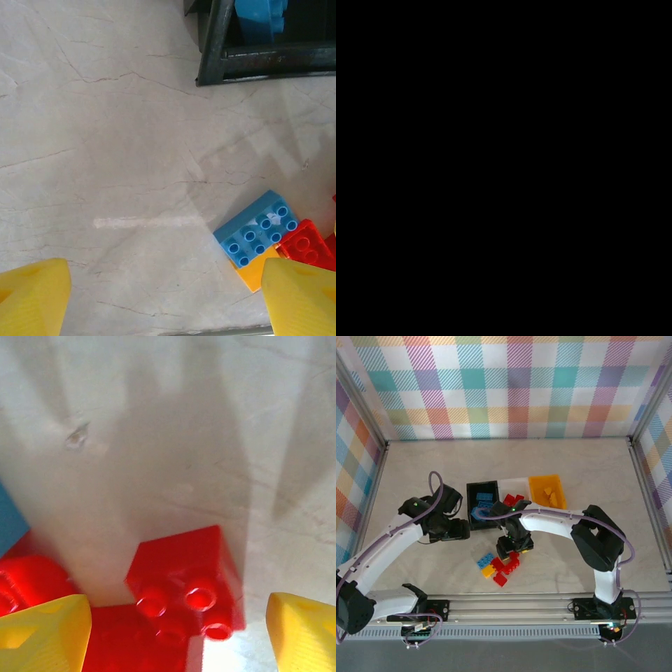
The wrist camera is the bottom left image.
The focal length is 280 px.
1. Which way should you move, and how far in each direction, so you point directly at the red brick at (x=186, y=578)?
3 millimetres to the right / 17 millimetres up
